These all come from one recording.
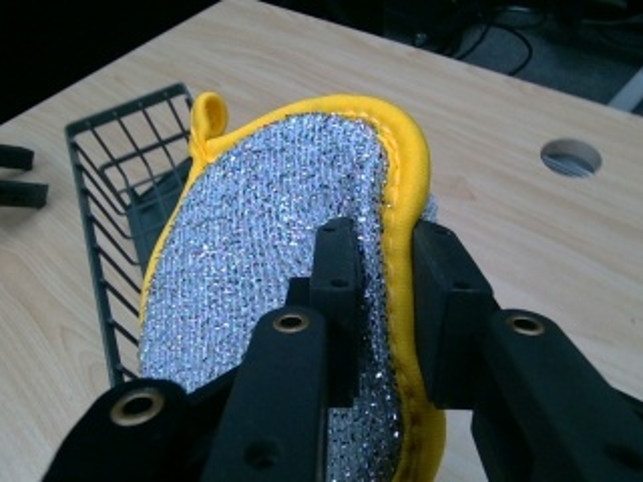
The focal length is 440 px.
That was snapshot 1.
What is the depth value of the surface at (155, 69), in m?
The depth is 0.562 m.

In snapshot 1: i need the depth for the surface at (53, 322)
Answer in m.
Depth: 0.345 m.

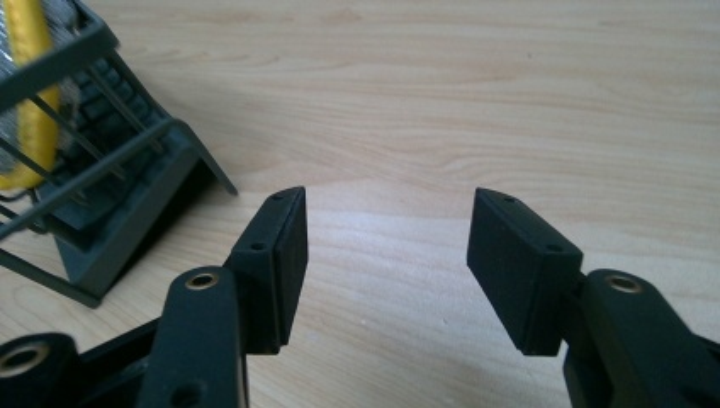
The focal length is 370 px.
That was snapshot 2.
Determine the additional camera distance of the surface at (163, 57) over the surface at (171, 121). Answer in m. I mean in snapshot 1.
It's 0.095 m deeper.

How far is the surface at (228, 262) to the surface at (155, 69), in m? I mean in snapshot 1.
approx 0.529 m

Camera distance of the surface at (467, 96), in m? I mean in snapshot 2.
About 0.220 m.

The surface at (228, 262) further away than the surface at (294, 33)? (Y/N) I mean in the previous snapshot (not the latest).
N

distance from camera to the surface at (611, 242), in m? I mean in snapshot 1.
0.312 m from the camera.

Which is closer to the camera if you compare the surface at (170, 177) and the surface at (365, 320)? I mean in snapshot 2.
The surface at (365, 320) is closest.

